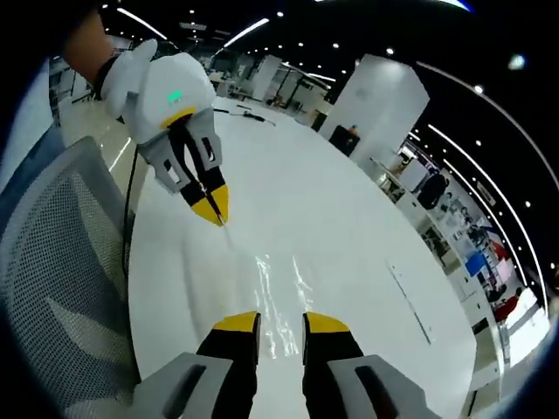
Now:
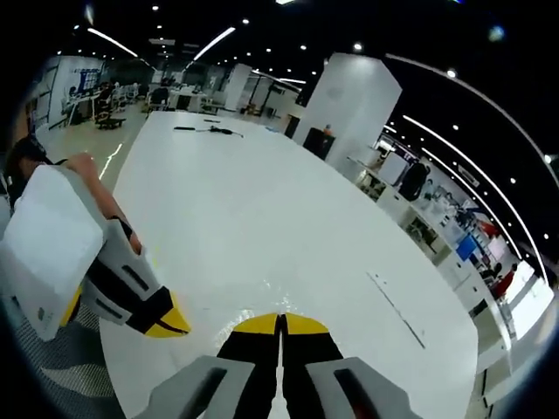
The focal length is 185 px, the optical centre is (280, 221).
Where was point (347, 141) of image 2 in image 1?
[371, 143]
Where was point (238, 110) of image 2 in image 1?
[265, 100]
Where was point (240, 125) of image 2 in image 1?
[270, 114]
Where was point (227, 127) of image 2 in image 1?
[259, 114]
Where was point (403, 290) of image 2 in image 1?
[414, 286]
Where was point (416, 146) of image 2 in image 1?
[438, 156]
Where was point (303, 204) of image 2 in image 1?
[330, 193]
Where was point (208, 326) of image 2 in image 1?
[244, 286]
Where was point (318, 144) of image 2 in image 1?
[343, 142]
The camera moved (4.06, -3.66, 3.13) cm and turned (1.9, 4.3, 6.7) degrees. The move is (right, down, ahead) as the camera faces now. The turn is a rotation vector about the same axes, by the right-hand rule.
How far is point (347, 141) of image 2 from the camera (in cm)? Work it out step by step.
Same point in image 1: (371, 143)
Lens distortion: too large to triangulate
Estimated depth ≈ 215.2 cm
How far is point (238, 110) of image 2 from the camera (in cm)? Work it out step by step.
Same point in image 1: (265, 100)
Lens distortion: too large to triangulate
Estimated depth ≈ 533.6 cm
